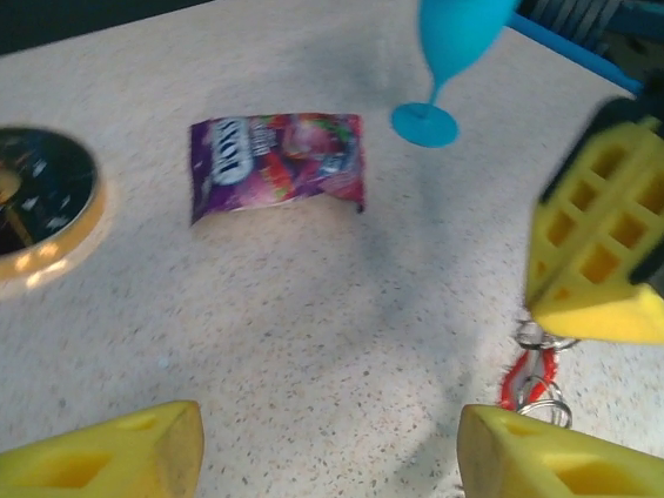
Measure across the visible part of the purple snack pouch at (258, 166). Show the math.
True size ≈ 15.2 cm
Opposite edges: (192, 171), (363, 159)
Size in pixels = sqrt((363 - 192)^2 + (171 - 159)^2) = 171 px
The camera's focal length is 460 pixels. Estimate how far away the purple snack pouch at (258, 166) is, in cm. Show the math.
Distance from the camera = focal length * true size / size in pixels = 460 * 15.2 / 171 = 40.9 cm
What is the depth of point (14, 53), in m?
0.501
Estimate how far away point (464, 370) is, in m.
0.326
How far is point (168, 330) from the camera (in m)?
0.321
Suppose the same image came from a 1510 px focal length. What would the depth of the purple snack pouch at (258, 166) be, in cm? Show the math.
Distance from the camera = focal length * true size / size in pixels = 1510 * 15.2 / 171 = 134.2 cm
